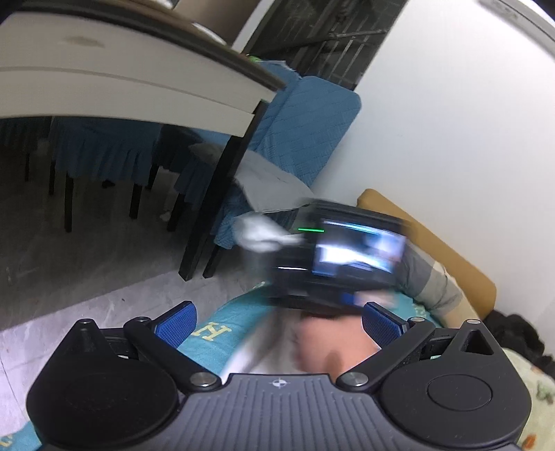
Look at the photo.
[INFO] larger camera distance the surface at [413, 47] or the surface at [202, 350]: surface at [413, 47]
[INFO] the surface at [331, 115] vs the surface at [228, 184] farther: surface at [331, 115]
[INFO] the surface at [146, 177] camera distance (centimeters): 92.9
[INFO] measured distance the surface at [228, 184] to the surface at [323, 135] (centimeters): 51.4
[INFO] distance camera to the surface at [421, 166] (centimeters): 103.1
[INFO] straight-line distance the surface at [202, 350] to the surface at [413, 47] (centimeters): 147.8
[INFO] the surface at [323, 135] distance from lens (centimeters): 103.6
